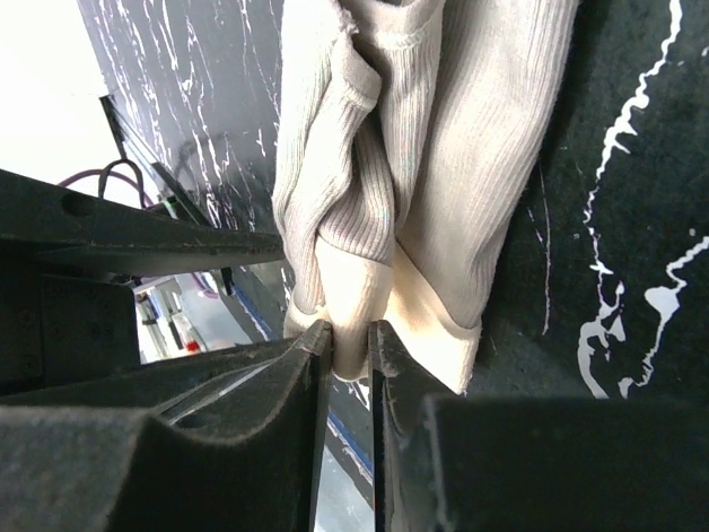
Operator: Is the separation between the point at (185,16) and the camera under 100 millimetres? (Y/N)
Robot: N
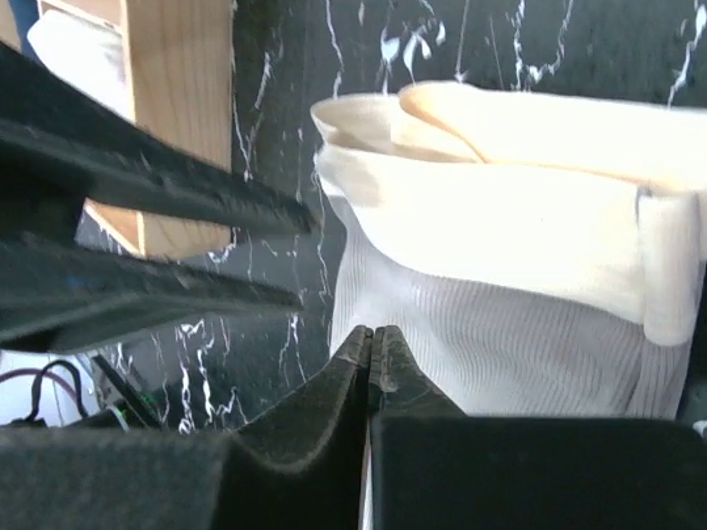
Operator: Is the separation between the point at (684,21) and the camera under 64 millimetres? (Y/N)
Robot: N
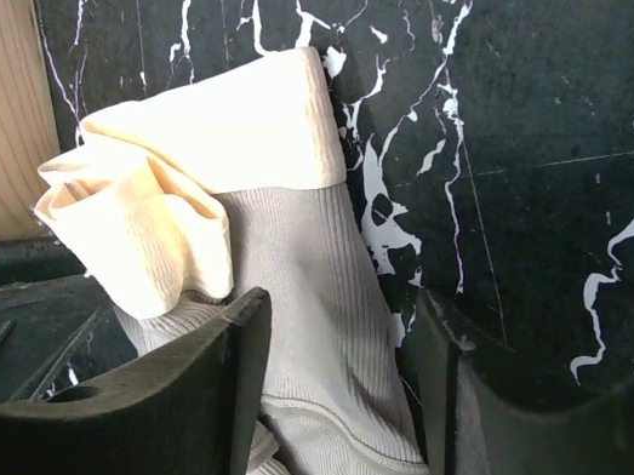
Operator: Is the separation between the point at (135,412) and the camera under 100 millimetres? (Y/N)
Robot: Y
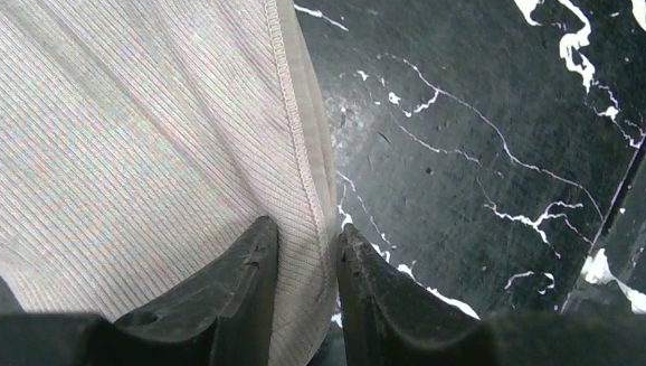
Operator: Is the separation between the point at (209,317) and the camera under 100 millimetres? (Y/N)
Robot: Y
